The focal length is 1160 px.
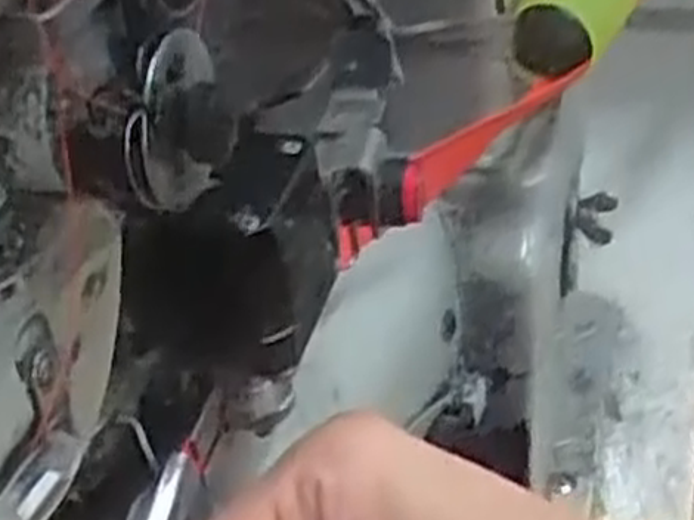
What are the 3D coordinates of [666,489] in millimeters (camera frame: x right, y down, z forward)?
(151, 108, 538)

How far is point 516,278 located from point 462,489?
7.61 inches

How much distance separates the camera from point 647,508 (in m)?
0.53

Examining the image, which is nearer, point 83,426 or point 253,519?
point 83,426

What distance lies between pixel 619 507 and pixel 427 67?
0.753 feet

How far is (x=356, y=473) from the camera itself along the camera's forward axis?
0.823 feet

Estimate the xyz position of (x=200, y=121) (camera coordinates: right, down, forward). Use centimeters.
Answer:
(-2.3, -2.2, 18.6)

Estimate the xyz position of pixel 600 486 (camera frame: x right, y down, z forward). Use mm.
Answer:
(118, 106, 534)

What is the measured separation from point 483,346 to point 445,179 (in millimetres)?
86

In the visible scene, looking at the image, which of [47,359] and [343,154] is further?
[343,154]

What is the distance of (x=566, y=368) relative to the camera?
23.22 inches

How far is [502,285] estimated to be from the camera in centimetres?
43.9

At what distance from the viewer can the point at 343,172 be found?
0.942 ft

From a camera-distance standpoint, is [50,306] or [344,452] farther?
[344,452]

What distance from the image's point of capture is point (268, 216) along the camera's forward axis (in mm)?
251

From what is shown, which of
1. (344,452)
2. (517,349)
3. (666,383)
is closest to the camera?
(344,452)

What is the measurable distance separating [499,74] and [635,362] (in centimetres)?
23.3

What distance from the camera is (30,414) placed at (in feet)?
0.66

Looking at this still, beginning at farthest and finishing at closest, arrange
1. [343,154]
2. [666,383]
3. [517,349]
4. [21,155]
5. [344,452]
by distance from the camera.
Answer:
1. [666,383]
2. [517,349]
3. [343,154]
4. [344,452]
5. [21,155]

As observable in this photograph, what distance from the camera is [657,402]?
588 millimetres

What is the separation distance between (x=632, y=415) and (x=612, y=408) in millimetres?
11

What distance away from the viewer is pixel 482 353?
0.45 metres

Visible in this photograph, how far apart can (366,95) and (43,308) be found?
13.7 cm
